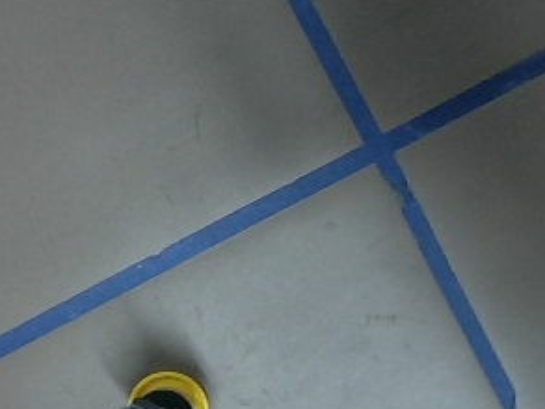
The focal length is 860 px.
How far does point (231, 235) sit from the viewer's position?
42.4cm

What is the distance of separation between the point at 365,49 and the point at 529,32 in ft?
0.256

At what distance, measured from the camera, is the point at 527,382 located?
42.6 cm

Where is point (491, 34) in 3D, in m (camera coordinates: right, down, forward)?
(0.104, -0.080, 0.410)

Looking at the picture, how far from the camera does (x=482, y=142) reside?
41.5cm

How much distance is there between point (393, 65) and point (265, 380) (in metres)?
0.166

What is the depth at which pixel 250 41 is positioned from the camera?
0.415 metres

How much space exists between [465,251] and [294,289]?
8.7 centimetres

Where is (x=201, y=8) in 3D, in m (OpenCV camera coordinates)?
(-0.031, -0.089, 0.414)

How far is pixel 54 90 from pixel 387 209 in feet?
0.538

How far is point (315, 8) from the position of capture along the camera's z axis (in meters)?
0.412

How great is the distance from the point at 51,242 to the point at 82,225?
0.056ft

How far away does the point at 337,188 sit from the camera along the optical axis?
420 mm

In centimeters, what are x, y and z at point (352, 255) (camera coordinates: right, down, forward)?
(3.9, 2.5, 42.3)

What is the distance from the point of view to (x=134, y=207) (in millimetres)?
424

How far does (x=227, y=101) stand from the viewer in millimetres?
418

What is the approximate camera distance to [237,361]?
0.430 m

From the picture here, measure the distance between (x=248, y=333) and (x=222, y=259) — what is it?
39mm
